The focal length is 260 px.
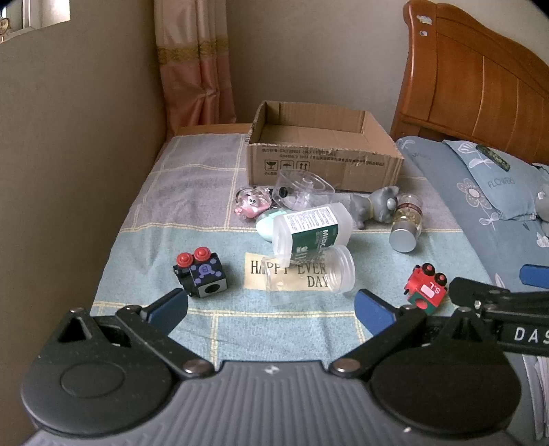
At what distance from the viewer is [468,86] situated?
680 millimetres

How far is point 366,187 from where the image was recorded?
39.8 centimetres

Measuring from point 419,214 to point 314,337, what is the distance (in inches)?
8.91

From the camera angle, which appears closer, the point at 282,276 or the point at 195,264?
the point at 195,264

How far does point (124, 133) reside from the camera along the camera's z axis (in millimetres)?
591

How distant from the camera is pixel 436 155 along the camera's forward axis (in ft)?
2.53

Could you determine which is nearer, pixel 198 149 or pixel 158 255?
pixel 158 255

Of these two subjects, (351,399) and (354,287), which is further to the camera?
(354,287)

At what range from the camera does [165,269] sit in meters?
0.29

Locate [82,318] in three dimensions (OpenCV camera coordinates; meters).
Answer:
(-0.071, 0.033, 0.072)

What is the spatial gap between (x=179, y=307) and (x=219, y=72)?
2.829 ft

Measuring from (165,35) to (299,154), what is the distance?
2.029ft

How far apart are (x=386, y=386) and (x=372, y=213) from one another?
322mm

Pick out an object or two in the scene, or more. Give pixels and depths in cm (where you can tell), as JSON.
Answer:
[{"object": "clear jar", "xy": [315, 274]}, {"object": "curtain", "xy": [191, 69], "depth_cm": 64.7}, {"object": "red toy train", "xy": [427, 288], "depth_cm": 25.0}, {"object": "clear cup", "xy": [302, 188]}, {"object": "silver-capped jar", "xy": [406, 222], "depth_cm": 30.9}, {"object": "open cardboard box", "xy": [322, 150], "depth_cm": 35.8}]

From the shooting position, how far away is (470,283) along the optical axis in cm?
12.1

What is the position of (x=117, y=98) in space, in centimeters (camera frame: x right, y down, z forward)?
(-40.8, -34.9, 52.0)

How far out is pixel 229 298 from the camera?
0.27 meters

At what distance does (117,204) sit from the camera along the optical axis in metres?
0.61
